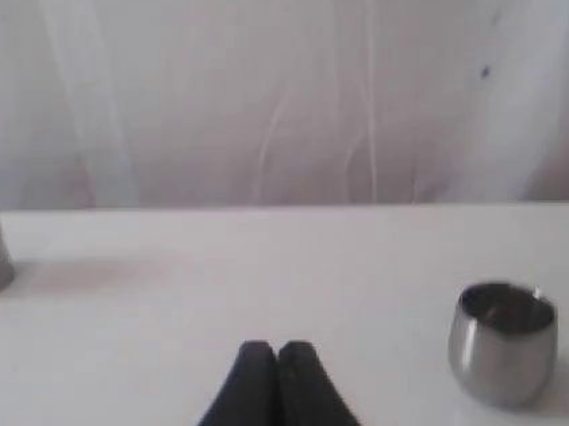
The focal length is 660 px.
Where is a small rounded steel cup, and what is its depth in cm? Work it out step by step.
Position in the image: (502, 342)
Edges: (489, 404), (517, 284)
Size in the image = sqrt((517 - 489)**2 + (404 - 284)**2) = 123 px
Real size ~ 9.1 cm
Distance from the camera = focal length * real size / size in the image = 660 * 9.1 / 123 = 48.8 cm
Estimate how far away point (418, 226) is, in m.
0.772
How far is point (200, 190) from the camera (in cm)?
91.1
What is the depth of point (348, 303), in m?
0.632
